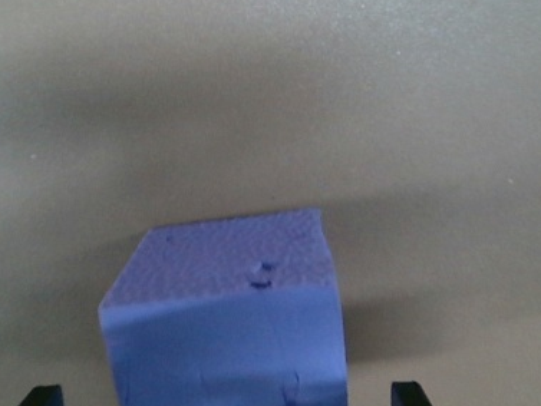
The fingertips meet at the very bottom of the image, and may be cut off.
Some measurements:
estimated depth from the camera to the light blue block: 13.5 cm.
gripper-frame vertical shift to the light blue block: Up: 3.2 cm.
